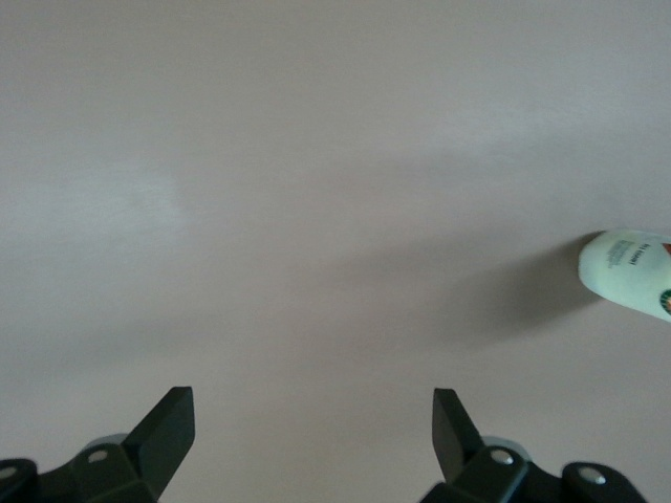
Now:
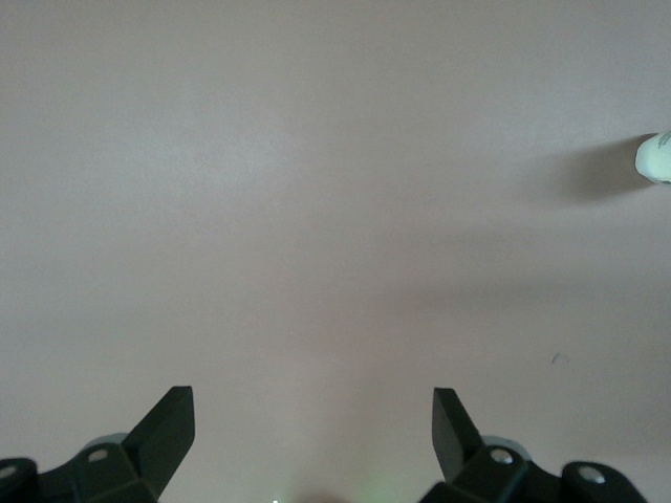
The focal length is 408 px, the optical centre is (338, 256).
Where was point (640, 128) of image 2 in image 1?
[581, 226]
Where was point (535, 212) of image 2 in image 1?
[456, 354]
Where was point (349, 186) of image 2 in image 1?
[184, 357]
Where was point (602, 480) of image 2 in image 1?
on the gripper
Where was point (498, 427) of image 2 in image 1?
out of view
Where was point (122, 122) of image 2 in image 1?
out of view
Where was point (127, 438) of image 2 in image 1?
on the gripper
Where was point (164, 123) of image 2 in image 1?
out of view
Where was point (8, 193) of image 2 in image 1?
out of view
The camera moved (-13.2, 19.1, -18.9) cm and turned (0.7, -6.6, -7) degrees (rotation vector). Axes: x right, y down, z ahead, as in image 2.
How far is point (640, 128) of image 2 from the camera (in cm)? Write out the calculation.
Match in image 1: (581, 226)
Lens distortion: small
Without the rotation = (581, 226) rotated by (-0.7, 6.6, 7) degrees = (651, 264)
Parallax in y = 264 - 128 = 136 px
Pixels from centre = 264 - 256 = 8 px
Depth = (focal length × move down - pixels from centre × move ahead) / parallax = (408 × 19.1 - 8 × (-18.9)) / 136 = (7792.8 - (-151.2)) / 136 = 7944 / 136 = 58.4 cm
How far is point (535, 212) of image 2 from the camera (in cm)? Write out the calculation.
Match in image 1: (456, 354)
Lens distortion: small
Without the rotation = (456, 354) rotated by (-0.7, 6.6, 7) degrees = (495, 380)
Parallax in y = 380 - 212 = 168 px
Pixels from centre = 380 - 256 = 124 px
Depth = (focal length × move down - pixels from centre × move ahead) / parallax = (408 × 19.1 - 124 × (-18.9)) / 168 = (7792.8 - (-2343.6)) / 168 = 10136.4 / 168 = 60.3 cm
